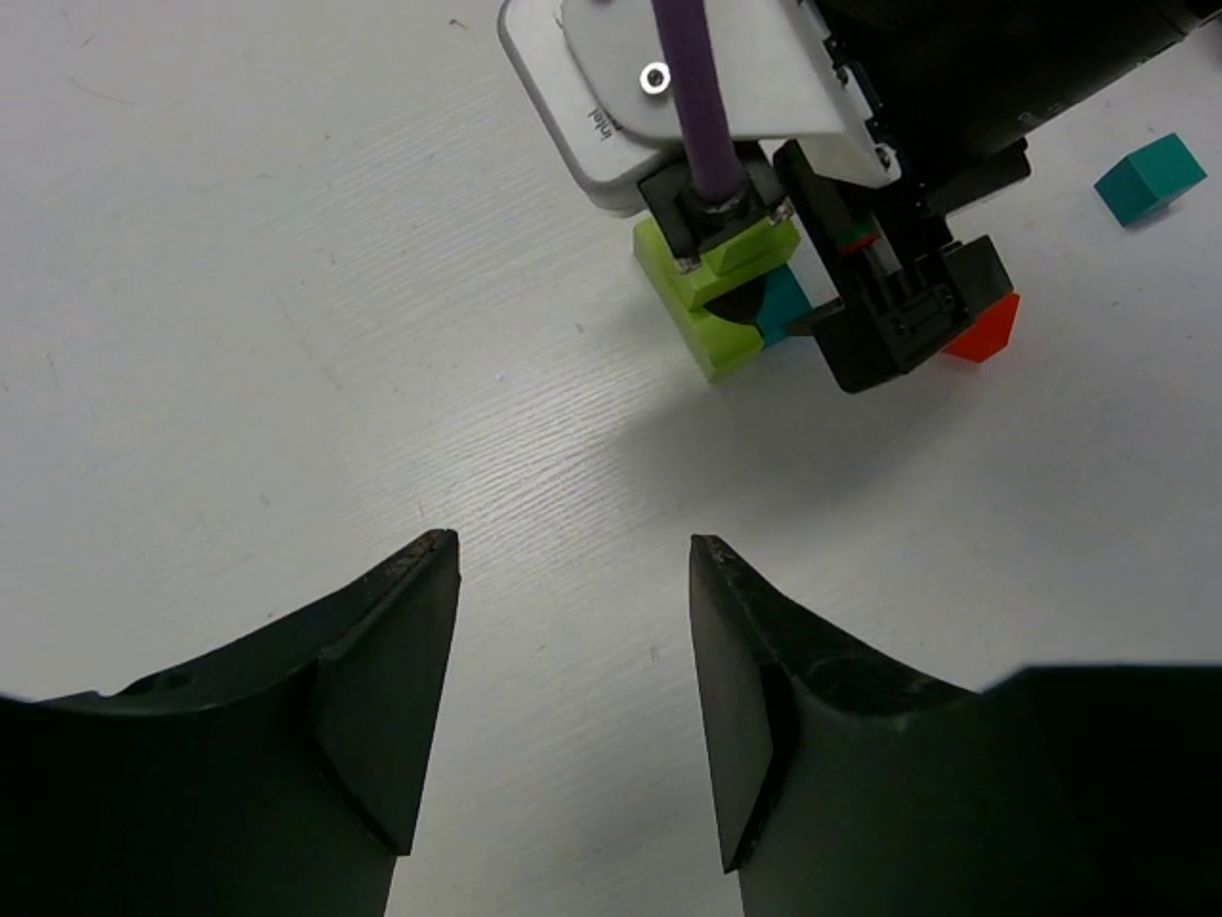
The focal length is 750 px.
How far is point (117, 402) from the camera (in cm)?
35.9
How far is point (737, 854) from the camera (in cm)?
9.3
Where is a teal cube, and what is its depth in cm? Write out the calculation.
Location: (1152, 176)
Edges: (1131, 155), (1167, 204)
Span in the image = √((1167 - 1131)² + (204 - 155)²) = 61 px
Real span ≈ 2.7 cm
Depth = focal length · real span / span in the image = 750 · 2.7 / 61 = 33.2 cm
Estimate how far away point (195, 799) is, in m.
0.06
